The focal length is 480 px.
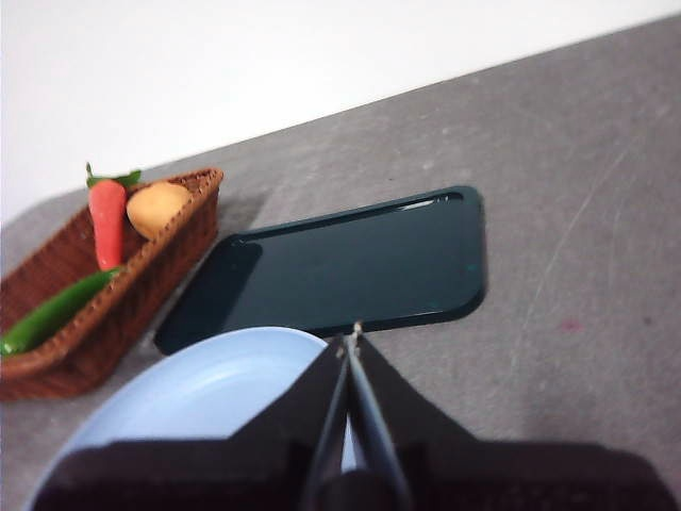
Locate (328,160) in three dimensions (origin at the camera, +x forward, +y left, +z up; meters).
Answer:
(0.612, 0.027, 0.120)

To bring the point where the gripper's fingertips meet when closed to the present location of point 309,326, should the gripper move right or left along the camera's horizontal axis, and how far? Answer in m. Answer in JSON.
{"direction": "left", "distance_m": 0.030}

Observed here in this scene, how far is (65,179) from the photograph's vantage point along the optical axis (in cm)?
94.0

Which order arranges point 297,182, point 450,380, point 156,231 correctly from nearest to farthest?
point 450,380, point 156,231, point 297,182

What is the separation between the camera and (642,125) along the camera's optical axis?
415 millimetres

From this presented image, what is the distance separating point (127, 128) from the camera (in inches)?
33.44

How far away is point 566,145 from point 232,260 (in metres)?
0.33

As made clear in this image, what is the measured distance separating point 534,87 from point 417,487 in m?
0.59

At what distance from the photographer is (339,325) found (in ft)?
1.09

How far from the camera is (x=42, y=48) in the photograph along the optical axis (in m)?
0.78

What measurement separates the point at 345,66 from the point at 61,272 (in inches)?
18.68

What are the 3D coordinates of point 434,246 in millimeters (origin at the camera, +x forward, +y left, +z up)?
(371, -66, 6)

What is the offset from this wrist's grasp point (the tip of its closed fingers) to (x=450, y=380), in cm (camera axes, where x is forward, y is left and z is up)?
(14.6, -5.6, -4.1)

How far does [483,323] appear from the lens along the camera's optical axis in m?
0.29

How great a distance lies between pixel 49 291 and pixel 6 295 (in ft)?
0.13

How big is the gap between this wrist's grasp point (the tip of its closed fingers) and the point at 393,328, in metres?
0.20

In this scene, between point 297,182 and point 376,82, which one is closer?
point 297,182

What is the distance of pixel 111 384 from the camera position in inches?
14.89

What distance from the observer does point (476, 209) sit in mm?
390

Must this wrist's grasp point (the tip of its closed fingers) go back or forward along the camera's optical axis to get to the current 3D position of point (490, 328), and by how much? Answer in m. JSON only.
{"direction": "forward", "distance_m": 0.167}

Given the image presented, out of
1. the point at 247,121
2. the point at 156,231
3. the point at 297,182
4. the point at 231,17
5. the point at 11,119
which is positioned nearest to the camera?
the point at 156,231

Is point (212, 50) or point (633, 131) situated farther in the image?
point (212, 50)

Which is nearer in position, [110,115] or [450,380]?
[450,380]

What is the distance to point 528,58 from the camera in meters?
0.66

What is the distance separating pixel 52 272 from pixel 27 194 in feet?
1.97

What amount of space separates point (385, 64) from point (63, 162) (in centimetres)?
63.8

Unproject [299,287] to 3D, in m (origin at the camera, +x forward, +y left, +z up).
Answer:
(0.389, 0.040, -0.028)
